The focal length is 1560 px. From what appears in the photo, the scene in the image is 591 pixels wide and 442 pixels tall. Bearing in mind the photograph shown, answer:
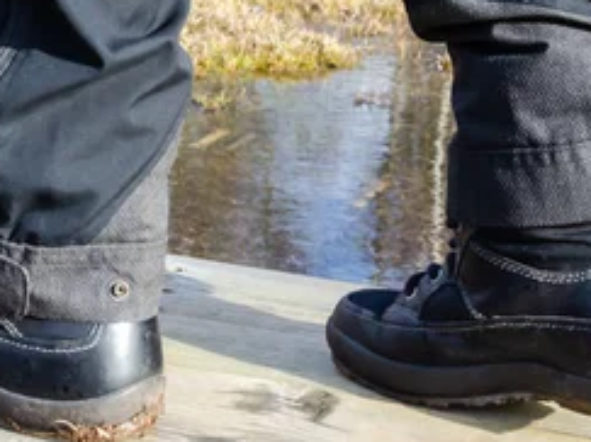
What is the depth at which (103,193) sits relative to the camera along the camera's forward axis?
2.11m

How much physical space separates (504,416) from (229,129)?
495 centimetres

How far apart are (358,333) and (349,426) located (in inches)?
6.8

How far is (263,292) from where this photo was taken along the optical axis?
308 cm

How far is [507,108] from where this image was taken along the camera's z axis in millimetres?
2197

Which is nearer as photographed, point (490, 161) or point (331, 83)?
point (490, 161)

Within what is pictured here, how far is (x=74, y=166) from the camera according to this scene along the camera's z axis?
2073mm

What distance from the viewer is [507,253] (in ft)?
7.48

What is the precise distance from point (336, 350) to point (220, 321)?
0.37 m

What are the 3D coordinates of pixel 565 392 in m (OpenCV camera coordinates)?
(0.38, 0.25, 2.29)

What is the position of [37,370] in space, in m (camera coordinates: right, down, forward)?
(-0.36, 0.21, 2.16)

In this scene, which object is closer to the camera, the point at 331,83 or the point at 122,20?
the point at 122,20

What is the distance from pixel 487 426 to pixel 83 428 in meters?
0.63

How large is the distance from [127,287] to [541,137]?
0.60 metres

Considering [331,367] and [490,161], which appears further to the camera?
[331,367]

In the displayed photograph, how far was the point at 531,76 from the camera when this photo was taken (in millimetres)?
2169

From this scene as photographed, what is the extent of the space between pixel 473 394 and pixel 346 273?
10.2ft

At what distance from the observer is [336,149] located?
7129 mm

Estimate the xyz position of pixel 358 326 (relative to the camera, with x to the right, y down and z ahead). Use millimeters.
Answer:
(99, 167, 2496)

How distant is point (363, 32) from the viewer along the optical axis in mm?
9924

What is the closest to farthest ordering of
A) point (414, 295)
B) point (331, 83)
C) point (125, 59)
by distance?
point (125, 59), point (414, 295), point (331, 83)

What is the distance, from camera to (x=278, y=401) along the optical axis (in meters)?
2.47

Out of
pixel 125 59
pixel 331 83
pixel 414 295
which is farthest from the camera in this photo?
pixel 331 83
